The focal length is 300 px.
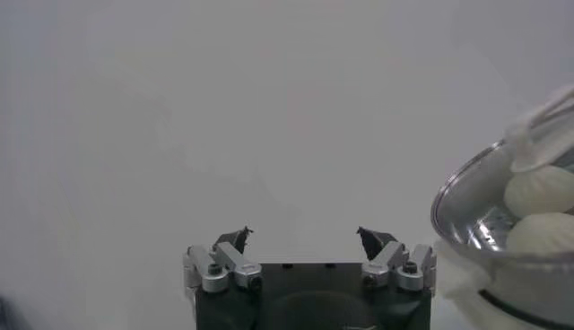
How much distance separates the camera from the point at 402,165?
2.068 ft

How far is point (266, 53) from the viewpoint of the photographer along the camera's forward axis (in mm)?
605

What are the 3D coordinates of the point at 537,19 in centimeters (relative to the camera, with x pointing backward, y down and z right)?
(-59.5, -29.9, 50.7)

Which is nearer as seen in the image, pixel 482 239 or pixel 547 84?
pixel 482 239

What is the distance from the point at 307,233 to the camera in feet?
2.09

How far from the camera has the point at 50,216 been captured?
62.0 centimetres

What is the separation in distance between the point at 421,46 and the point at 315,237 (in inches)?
18.07

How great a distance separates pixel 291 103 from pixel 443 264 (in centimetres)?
41.7

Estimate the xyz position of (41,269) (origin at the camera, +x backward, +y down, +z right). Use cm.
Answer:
(-63.1, 22.3, -53.3)

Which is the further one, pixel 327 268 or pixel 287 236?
pixel 287 236

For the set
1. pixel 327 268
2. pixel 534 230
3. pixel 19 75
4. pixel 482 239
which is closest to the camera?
pixel 327 268

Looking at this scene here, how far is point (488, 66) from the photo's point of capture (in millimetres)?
617

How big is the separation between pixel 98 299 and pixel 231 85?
0.55 m

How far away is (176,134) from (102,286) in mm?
371

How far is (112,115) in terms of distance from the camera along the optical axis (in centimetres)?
60.4

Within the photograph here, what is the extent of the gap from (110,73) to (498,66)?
0.81m

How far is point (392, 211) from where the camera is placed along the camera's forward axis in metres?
0.64

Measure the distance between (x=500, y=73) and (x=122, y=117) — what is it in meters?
0.80

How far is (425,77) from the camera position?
0.62 m

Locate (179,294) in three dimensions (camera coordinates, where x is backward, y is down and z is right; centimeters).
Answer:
(-64.1, 28.0, -23.8)

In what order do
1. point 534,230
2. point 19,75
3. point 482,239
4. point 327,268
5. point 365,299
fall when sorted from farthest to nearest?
point 19,75
point 482,239
point 534,230
point 327,268
point 365,299

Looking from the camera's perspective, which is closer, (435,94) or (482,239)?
(482,239)

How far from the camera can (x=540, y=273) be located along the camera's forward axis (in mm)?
223
